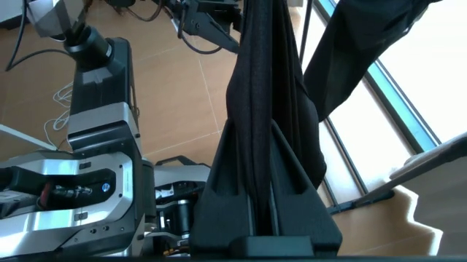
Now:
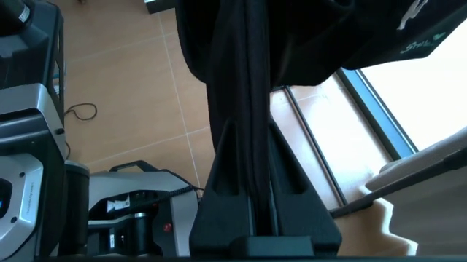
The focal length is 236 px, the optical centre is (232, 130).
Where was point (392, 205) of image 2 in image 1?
[417, 195]
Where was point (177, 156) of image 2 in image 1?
[211, 152]
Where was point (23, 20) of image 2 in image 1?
[108, 55]
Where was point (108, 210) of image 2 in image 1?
[156, 197]
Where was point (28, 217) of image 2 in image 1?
[128, 195]
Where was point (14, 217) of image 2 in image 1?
[120, 194]
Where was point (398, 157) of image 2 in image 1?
[421, 150]
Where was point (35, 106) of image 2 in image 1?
[123, 119]
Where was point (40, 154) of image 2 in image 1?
[128, 152]
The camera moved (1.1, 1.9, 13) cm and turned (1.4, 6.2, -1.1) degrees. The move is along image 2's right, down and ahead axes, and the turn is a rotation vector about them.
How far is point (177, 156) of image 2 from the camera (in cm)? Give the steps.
Same point in image 1: (211, 152)
Lens distortion: small
With the camera's turn undone = (211, 152) rotated by (-1.4, -6.2, 1.1) degrees = (184, 158)
Parallax in x = 184 - 177 = 7 px, too small to triangulate
Estimated depth ≈ 124.9 cm
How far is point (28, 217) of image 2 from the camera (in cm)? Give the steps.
Same point in image 1: (128, 195)
Lens distortion: too large to triangulate
Estimated depth ≈ 30.6 cm
